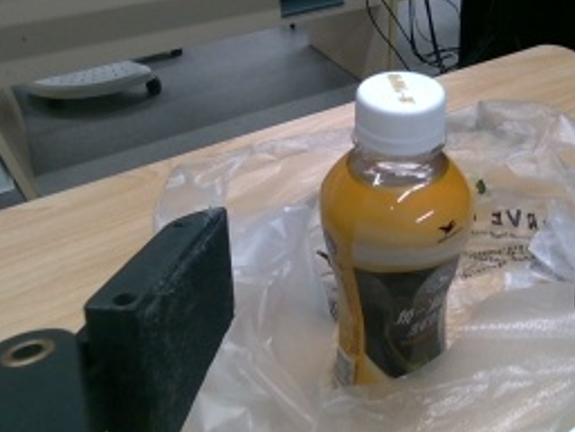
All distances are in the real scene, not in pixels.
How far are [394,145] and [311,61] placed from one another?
6.449 ft

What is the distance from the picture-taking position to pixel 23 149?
1553 mm

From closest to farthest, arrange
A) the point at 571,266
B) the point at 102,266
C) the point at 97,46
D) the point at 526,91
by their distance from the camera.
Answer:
the point at 571,266, the point at 102,266, the point at 526,91, the point at 97,46

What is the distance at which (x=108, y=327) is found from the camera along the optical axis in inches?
2.71

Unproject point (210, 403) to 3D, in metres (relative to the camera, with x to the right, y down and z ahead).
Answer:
(-0.026, 0.064, 0.172)

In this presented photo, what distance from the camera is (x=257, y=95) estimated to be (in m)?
1.826

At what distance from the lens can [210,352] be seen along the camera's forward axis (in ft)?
0.298

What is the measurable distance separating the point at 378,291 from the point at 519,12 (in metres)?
1.446

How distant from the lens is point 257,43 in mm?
2199

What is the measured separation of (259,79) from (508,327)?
1860 millimetres

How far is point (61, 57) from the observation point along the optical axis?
1285mm

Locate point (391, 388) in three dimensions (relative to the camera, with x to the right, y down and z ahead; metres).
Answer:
(0.036, 0.059, 0.164)

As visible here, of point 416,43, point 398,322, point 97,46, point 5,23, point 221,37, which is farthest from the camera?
point 416,43

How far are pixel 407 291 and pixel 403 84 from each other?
0.075 metres

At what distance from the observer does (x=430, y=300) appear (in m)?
0.188

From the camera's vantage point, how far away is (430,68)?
5.970 ft

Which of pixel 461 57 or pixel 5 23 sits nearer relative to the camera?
pixel 5 23

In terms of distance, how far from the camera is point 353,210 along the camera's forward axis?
16.7cm

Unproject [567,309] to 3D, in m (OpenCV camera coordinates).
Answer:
(0.097, 0.033, 0.158)

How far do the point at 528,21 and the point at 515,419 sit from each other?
1513 millimetres

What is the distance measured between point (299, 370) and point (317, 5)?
4.752 ft

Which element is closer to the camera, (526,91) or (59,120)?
(526,91)

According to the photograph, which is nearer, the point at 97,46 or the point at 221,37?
the point at 97,46
